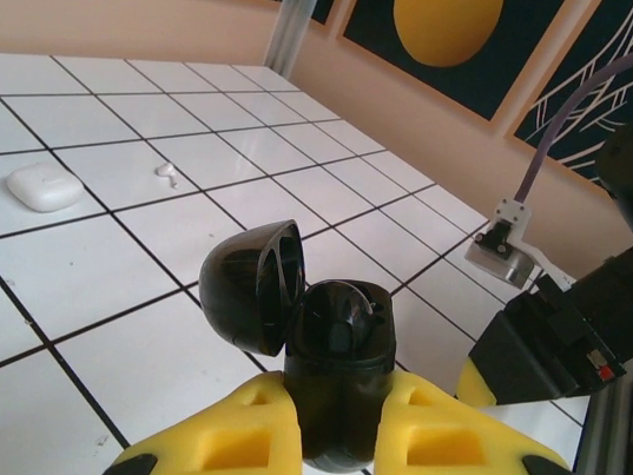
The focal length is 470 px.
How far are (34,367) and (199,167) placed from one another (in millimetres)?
279

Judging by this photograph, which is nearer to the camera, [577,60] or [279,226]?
[279,226]

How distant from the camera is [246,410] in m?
0.073

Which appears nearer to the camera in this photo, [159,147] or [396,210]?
[159,147]

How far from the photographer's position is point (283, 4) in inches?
33.16

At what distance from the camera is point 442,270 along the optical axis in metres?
0.522

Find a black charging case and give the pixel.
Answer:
[331, 355]

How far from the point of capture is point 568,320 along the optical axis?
0.885 feet

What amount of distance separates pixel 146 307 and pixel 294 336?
0.271 meters

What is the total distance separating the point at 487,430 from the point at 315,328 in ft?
0.104

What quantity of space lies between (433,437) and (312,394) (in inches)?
0.84

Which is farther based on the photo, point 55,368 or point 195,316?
point 195,316

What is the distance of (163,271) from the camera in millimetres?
359

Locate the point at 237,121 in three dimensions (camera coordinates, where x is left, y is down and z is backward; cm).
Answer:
(10.6, -15.6, -62.9)

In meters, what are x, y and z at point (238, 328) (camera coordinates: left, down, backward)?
(0.014, 0.016, -0.082)

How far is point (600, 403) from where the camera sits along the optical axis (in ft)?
1.433

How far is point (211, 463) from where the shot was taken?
6.8cm

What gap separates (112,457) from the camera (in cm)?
24.2
